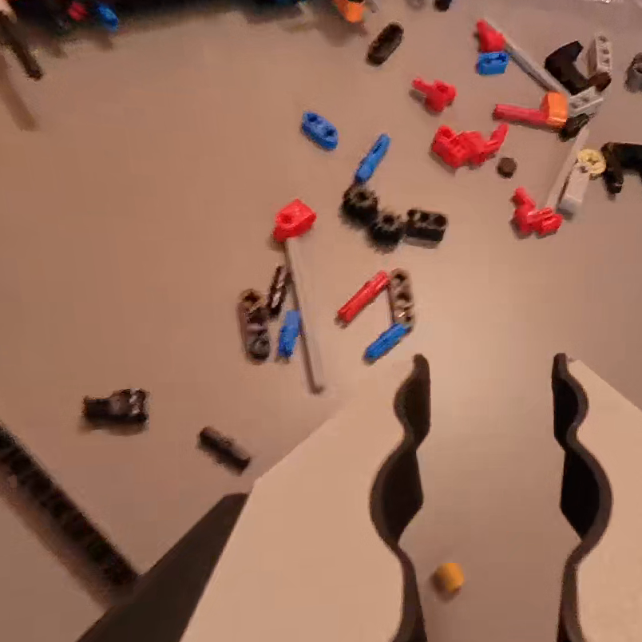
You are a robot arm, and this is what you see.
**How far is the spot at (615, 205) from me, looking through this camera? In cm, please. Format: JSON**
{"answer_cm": 26.8}

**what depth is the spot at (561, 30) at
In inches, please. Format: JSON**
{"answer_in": 12.4}

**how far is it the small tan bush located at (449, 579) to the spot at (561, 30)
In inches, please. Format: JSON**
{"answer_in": 10.5}

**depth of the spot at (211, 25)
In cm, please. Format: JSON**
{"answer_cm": 28.6}

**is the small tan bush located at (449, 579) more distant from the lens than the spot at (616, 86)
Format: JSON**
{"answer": false}

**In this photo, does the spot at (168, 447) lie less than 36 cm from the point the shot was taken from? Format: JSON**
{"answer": true}

